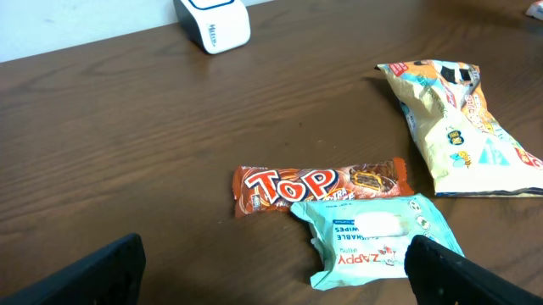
* **alignment offset from the gripper's centerline to the white barcode scanner:** left by 8.9 cm / up by 7.1 cm
* **the white barcode scanner approach depth from the gripper tips:** 38.7 cm
* **TCP to the green wipes pack along tool axis:** 9.2 cm
